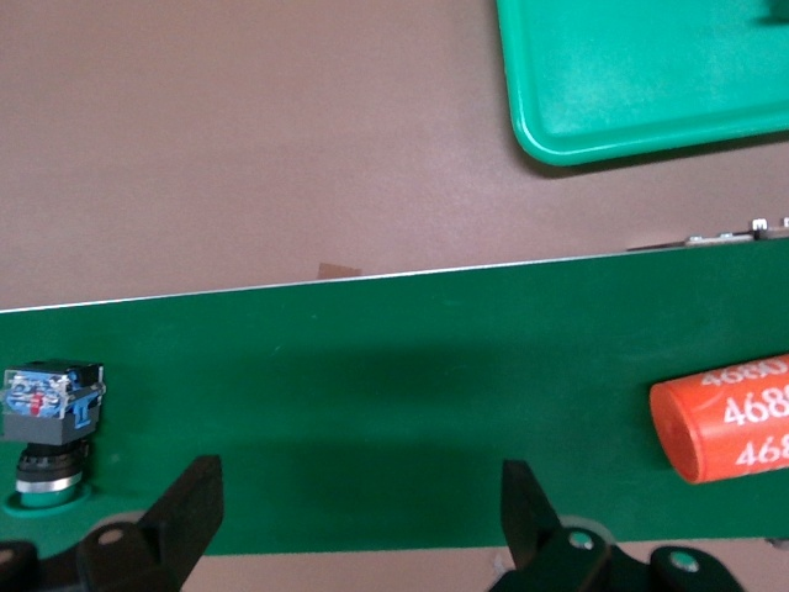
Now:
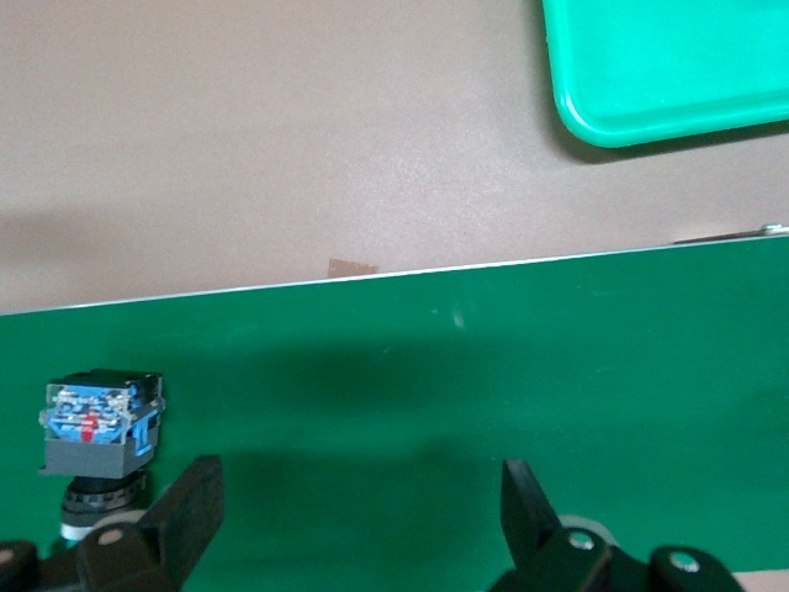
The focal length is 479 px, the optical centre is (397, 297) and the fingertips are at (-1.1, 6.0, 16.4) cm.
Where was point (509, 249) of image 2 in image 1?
[476, 255]
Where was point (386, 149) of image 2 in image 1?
[369, 167]
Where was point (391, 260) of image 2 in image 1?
[372, 264]
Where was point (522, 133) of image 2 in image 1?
[488, 152]
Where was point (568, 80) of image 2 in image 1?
[525, 106]
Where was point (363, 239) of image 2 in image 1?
[348, 246]
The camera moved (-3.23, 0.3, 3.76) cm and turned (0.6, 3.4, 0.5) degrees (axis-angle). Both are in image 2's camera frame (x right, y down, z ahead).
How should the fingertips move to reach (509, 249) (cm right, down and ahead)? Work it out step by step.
Match in image 1: (476, 255)
Lens distortion: small
With the camera's turn undone = (476, 255) rotated by (-0.6, -3.4, -0.5) degrees = (447, 260)
Disparity in x = 447 − 509 = -62 px
Pixels from centre = 447 − 397 = 50 px
Depth = (focal length × move right − pixels from centre × move ahead) / disparity = (479 × (-3.23) − 50 × 3.76) / (-62) = (-1547.17 − 188) / (-62) = -1735.17 / (-62) = 28.0 cm
Right of the camera = (x − centre x) × depth / focal length = (509 − 397) × 28.0 / 479 = 6.5 cm
Down from the camera = (y − centre y) × depth / focal length = (249 − 297) × 28.0 / 479 = -2.8 cm
From the fingertips = (right, down, depth) − fingertips = (6.5, -2.8, 28.0) − (-1.1, 6.0, 16.4) = (7.6, -8.8, 11.6) cm
Is that point where the fingertips would close? no
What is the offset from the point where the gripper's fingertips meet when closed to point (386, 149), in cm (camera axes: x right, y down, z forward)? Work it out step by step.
Match in image 1: (369, 167)
Lens distortion: small
With the camera's turn undone = (369, 167) rotated by (-0.6, -3.4, -0.5) degrees = (339, 172)
Disparity in x = 339 − 386 = -47 px
Pixels from centre = 339 − 397 = -58 px
Depth = (focal length × move right − pixels from centre × move ahead) / disparity = (479 × (-3.23) − (-58) × 3.76) / (-47) = (-1547.17 − (-218.08)) / (-47) = -1329.09 / (-47) = 28.3 cm
Right of the camera = (x − centre x) × depth / focal length = (386 − 397) × 28.3 / 479 = -0.6 cm
Down from the camera = (y − centre y) × depth / focal length = (149 − 297) × 28.3 / 479 = -8.7 cm
From the fingertips = (right, down, depth) − fingertips = (-0.6, -8.7, 28.3) − (-1.1, 6.0, 16.4) = (0.5, -14.7, 11.9) cm
Is that point where the fingertips would close? no
